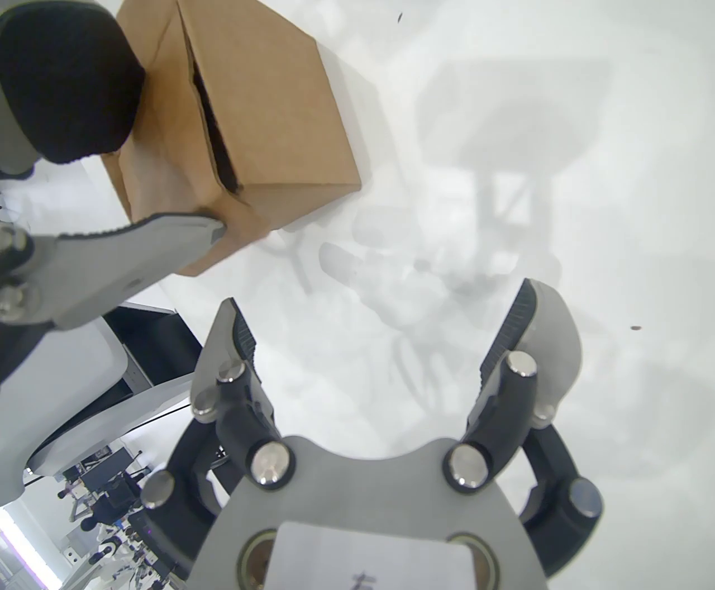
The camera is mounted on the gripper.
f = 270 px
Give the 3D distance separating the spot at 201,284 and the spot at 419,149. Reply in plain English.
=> Just about 23.4 cm.
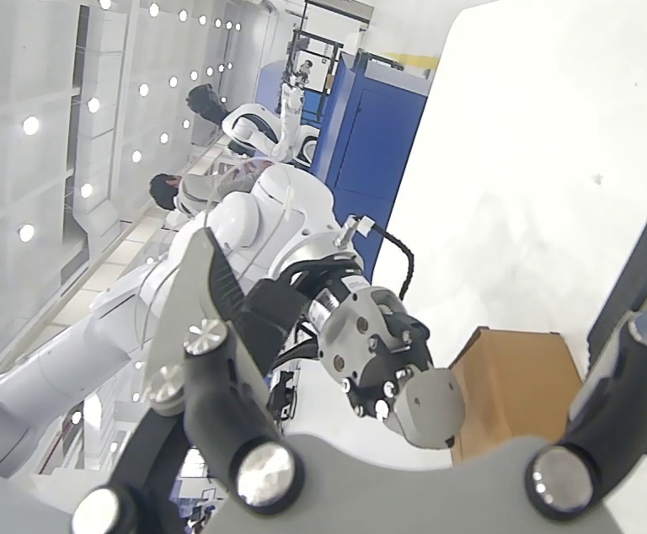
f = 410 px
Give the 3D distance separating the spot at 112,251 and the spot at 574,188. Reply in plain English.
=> Just about 700.6 cm.
